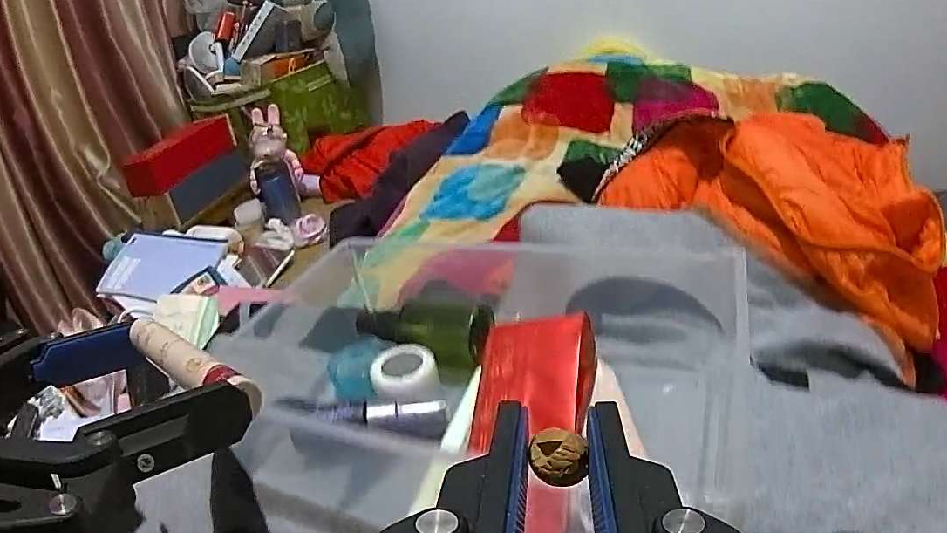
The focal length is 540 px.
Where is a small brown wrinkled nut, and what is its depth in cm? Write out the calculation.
Location: (557, 459)
Edge pixels: (558, 428), (558, 487)
Size in the image = 487 − 428 = 59 px
Real size ≈ 1.3 cm
Depth = focal length × real size ÷ size in the image = 540 × 1.3 ÷ 59 = 11.9 cm
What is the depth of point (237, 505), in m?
0.241
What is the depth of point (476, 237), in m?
0.645
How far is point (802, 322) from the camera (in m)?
0.416
